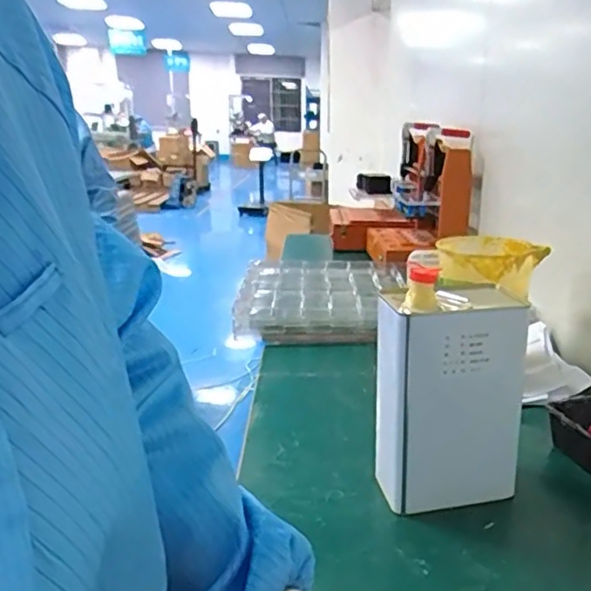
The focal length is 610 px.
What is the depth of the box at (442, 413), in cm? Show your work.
Edge pixels: (453, 287), (450, 507)
Real span ≈ 27.3 cm
Span in pixels = √((453 − 450)² + (507 − 287)²) = 220 px
Depth = focal length × real span ÷ span in pixels = 610 × 27.3 ÷ 220 = 75.7 cm
